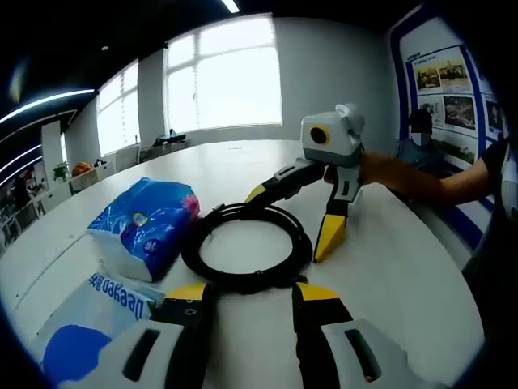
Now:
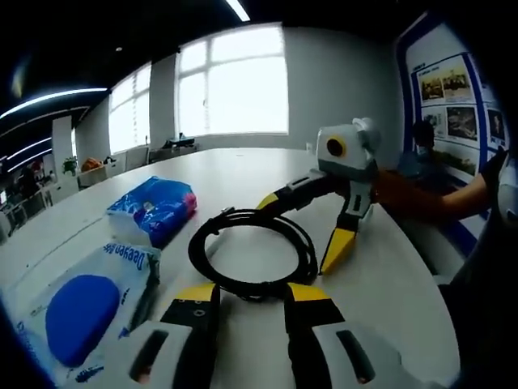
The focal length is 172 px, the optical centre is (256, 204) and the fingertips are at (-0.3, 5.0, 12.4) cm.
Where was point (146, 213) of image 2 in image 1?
[138, 230]
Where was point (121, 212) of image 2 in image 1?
[103, 232]
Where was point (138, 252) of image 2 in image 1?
[134, 297]
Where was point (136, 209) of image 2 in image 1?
[123, 226]
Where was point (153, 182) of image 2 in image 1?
[143, 185]
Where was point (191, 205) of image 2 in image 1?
[193, 211]
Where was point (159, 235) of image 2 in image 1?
[158, 259]
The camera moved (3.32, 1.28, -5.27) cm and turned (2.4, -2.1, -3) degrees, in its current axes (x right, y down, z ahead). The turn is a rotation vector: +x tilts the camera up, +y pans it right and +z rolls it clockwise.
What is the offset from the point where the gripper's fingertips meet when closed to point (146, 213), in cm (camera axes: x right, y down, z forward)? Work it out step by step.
Same point in image 1: (138, 230)
Lens distortion: large, but it has little effect on this depth
Corrected for the turn = (138, 230) rotated by (-2.4, 2.1, 3) degrees = (145, 231)
Parallax in y = 231 - 213 = 18 px
Pixels from centre = 231 - 204 = 27 px
Depth = (focal length × move down - pixels from centre × move ahead) / parallax = (172 × 1.28 - 27 × (-5.27)) / 18 = (220.16 - (-142.29)) / 18 = 362.45 / 18 = 20.1 cm
Right of the camera ≈ -15.2 cm
Down from the camera ≈ 1.2 cm
From the fingertips = (right, down, depth) - fingertips = (-15.2, 1.2, 20.1) - (-0.3, 5.0, 12.4) = (-14.9, -3.8, 7.7) cm
If I closed now, would that point be between the fingertips? no
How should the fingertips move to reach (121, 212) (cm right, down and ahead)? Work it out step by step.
Same point in image 1: (103, 232)
Lens distortion: too large to triangulate
Depth ≈ 16.8 cm
Right of the camera ≈ -17.4 cm
Down from the camera ≈ 1.0 cm
From the fingertips = (right, down, depth) - fingertips = (-17.4, 1.0, 16.8) - (-0.3, 5.0, 12.4) = (-17.1, -4.0, 4.4) cm
If I closed now, would that point be between the fingertips? no
